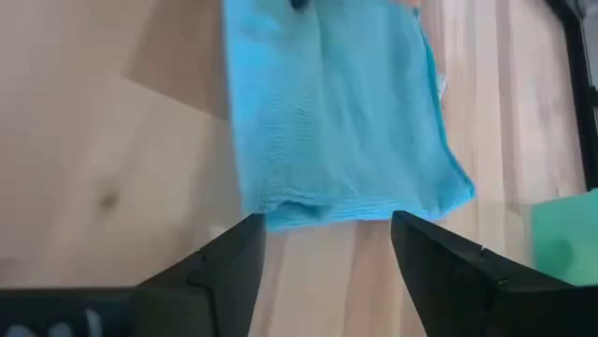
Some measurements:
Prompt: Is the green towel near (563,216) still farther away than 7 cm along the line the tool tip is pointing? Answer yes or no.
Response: yes

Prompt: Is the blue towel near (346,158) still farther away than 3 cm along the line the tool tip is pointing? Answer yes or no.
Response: yes

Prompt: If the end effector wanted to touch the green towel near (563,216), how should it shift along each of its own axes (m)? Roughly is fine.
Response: Move the gripper 0.24 m right, 0.08 m down and 0.15 m forward.

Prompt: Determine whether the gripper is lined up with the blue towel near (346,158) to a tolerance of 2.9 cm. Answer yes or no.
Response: yes

